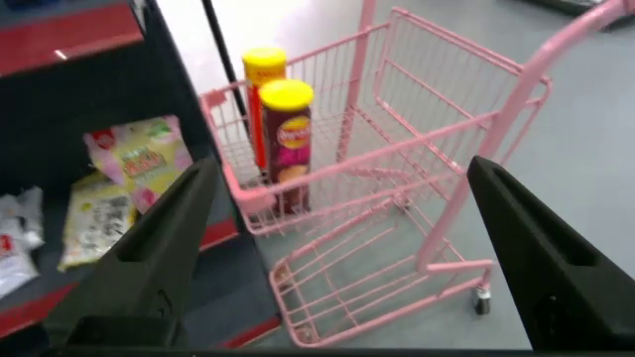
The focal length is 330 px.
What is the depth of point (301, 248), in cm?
109.5
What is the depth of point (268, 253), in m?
1.189
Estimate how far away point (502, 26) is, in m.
2.378
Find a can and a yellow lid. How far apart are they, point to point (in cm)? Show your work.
Can: at (265, 59), depth ≈ 50.6 cm
Yellow lid: at (285, 93), depth ≈ 42.2 cm
Offset across the image ≈ 8.4 cm
Depth offset = 50.6 - 42.2 = 8.4 cm
Straight-line distance = √(offset across the image² + depth offset²) = √(8.4² + 8.4²) = 11.9 cm
